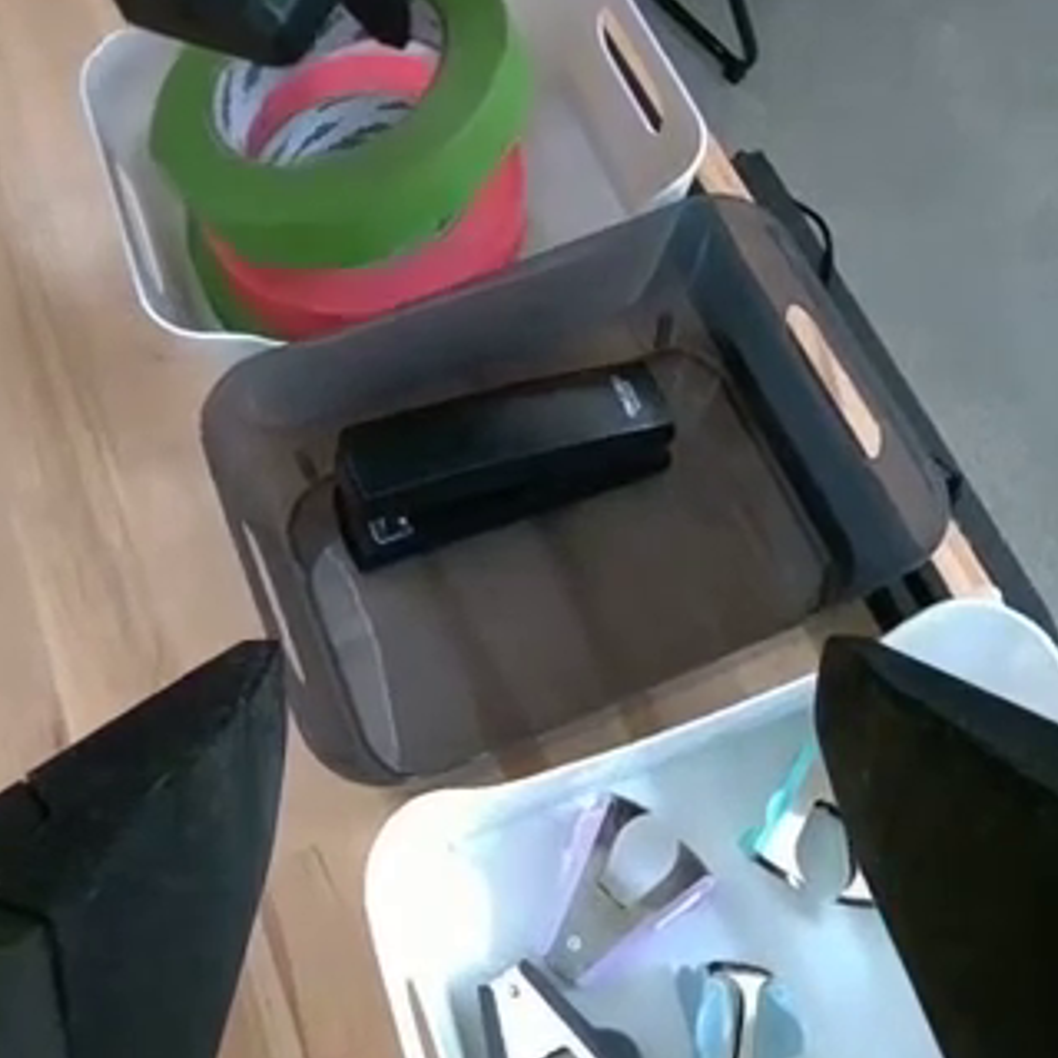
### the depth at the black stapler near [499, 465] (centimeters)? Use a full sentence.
The distance from the camera to the black stapler near [499, 465] is 35.6 centimeters.

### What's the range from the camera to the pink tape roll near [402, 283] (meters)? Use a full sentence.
The camera sees the pink tape roll near [402, 283] at a depth of 0.364 meters.

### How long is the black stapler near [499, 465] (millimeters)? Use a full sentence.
The span of the black stapler near [499, 465] along its longest direction is 117 millimeters.

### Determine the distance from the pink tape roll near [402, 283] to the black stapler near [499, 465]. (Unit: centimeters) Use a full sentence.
Taking depth into account, the pink tape roll near [402, 283] and the black stapler near [499, 465] are 7.1 centimeters apart.

